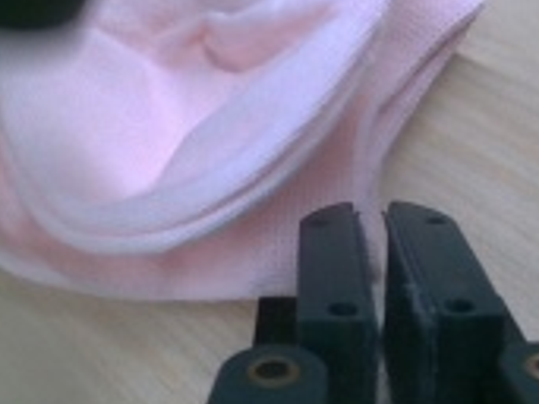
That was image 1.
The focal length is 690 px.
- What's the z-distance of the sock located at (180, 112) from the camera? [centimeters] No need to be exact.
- Roughly 12 cm from the viewpoint.
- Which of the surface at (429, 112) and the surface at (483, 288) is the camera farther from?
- The surface at (429, 112) lies farther out.
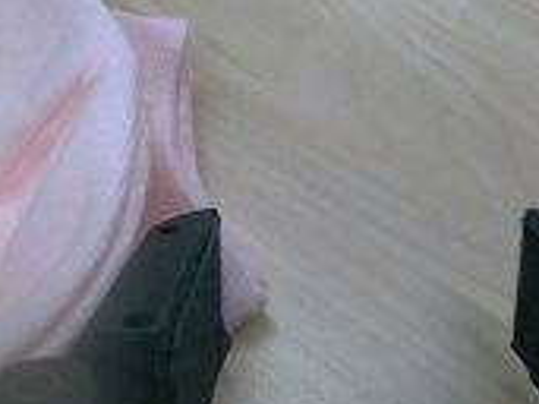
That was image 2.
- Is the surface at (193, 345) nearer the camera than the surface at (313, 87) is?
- yes
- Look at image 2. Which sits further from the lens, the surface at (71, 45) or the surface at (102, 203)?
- The surface at (71, 45) is the farther one.
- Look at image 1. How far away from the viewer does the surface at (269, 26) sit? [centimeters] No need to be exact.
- Maybe 12 cm.
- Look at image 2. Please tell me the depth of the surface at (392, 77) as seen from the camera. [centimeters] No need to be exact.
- 15 cm from the camera.
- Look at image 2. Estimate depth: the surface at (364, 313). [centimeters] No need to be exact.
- It's about 12 cm away.
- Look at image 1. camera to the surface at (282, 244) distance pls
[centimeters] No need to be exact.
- It's about 10 cm away.
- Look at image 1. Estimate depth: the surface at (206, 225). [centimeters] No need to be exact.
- Somewhere near 10 cm.
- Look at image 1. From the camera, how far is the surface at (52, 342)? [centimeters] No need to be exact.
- 12 cm.
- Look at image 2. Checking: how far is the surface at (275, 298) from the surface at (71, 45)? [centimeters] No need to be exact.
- Around 5 cm.
